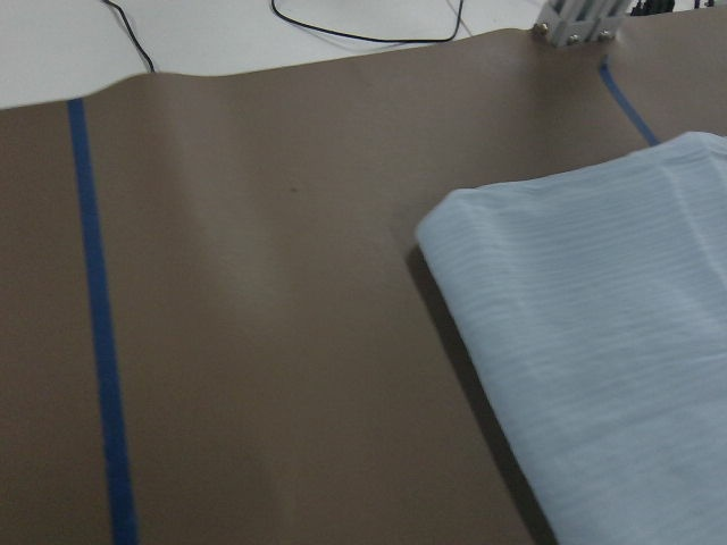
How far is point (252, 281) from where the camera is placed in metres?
0.304

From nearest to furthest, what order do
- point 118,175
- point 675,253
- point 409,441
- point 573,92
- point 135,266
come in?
point 409,441
point 135,266
point 118,175
point 675,253
point 573,92

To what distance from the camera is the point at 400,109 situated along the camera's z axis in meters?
0.389

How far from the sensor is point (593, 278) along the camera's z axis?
335mm

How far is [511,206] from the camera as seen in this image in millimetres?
357

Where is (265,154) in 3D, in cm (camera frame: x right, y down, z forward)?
(-6.6, -8.0, 35.2)

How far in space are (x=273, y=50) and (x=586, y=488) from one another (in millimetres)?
499

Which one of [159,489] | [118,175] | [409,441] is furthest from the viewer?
[118,175]

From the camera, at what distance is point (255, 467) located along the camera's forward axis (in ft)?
0.837

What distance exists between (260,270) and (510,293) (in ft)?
0.494

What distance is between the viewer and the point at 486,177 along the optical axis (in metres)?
0.367

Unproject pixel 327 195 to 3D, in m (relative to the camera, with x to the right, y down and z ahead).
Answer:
(-0.024, -0.052, 0.342)

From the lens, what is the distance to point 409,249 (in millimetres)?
329

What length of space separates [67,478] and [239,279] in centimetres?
12.7

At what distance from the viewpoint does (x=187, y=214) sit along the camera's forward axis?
12.64 inches

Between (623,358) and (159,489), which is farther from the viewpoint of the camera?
(623,358)

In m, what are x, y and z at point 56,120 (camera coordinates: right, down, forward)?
(-0.201, -0.101, 0.344)

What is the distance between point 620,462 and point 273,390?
0.187 meters

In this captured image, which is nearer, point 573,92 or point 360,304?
point 360,304

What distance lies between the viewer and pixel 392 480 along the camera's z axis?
0.854 feet

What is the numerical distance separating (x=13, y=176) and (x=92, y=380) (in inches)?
5.77

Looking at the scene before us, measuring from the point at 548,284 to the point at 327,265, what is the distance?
137 millimetres

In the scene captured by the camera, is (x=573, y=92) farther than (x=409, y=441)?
Yes
